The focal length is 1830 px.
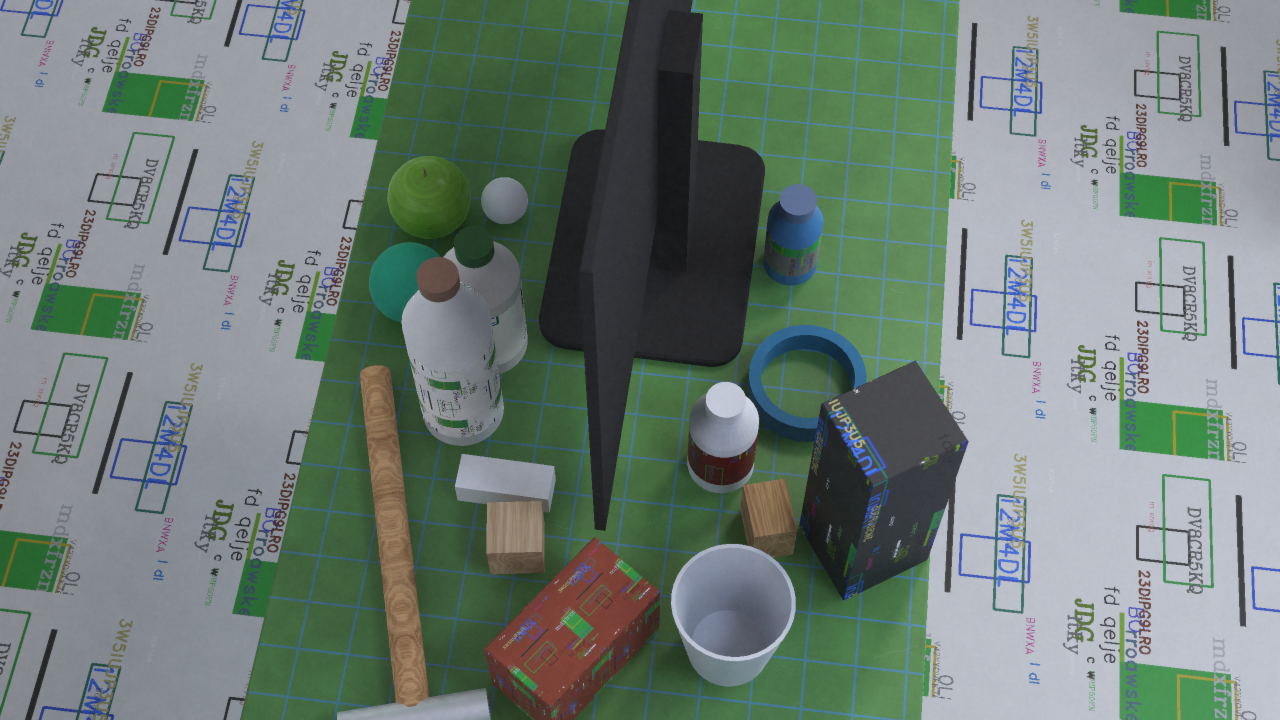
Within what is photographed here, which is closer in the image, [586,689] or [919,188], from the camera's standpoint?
[586,689]

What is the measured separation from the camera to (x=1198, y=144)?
8.742 feet

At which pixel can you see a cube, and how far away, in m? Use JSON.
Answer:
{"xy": [515, 537], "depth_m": 1.389}

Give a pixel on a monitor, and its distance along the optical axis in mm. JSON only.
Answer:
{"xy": [622, 230], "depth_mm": 1192}

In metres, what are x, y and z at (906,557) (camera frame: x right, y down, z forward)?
(0.202, 0.150, 1.392)

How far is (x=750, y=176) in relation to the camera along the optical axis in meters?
1.586

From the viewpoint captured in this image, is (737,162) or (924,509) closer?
(924,509)

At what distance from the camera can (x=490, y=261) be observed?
1.397 m

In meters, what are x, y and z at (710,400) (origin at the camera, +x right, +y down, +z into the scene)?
(0.053, 0.030, 1.369)

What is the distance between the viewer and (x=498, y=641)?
4.306 feet

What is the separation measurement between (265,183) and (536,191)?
1.143 meters

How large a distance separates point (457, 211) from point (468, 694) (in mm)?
413

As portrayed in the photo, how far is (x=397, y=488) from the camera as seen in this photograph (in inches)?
56.30

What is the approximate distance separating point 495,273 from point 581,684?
31.8cm

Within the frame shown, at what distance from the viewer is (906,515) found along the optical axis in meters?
1.309

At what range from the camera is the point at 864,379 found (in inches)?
58.03

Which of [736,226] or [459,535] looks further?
[736,226]

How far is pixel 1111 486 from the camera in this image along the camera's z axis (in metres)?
2.403

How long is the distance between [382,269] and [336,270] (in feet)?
3.629
